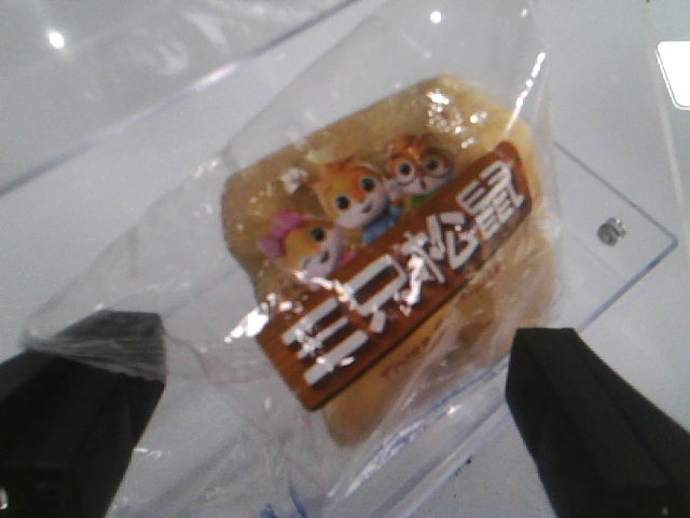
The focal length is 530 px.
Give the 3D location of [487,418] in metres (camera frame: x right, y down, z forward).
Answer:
(0.068, 0.088, 0.256)

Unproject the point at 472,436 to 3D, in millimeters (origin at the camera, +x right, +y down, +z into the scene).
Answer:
(60, 95, 252)

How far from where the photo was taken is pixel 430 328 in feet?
0.372

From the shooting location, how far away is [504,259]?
0.395ft

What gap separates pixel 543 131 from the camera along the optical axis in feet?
1.133

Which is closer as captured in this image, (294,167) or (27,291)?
(294,167)

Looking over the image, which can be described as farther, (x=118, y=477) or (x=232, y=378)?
(x=232, y=378)

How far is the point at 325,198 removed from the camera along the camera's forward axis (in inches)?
4.19

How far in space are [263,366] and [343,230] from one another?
0.031 meters

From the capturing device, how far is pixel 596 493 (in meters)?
0.069

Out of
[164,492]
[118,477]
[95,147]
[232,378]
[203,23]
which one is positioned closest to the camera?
[118,477]

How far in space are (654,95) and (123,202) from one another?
353 mm

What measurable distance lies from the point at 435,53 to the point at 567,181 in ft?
0.442

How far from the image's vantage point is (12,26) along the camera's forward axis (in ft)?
1.347

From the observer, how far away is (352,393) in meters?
0.108

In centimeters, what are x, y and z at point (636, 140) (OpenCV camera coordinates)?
(18.5, -6.0, 33.9)

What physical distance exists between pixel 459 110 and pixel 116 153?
0.289 meters

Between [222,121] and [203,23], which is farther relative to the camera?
[203,23]

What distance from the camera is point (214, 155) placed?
1.119ft

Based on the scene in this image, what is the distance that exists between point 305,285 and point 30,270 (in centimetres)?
26.2

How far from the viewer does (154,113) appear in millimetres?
363

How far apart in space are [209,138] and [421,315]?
0.904ft

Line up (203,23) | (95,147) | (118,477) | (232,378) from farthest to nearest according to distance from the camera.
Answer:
(203,23) → (95,147) → (232,378) → (118,477)
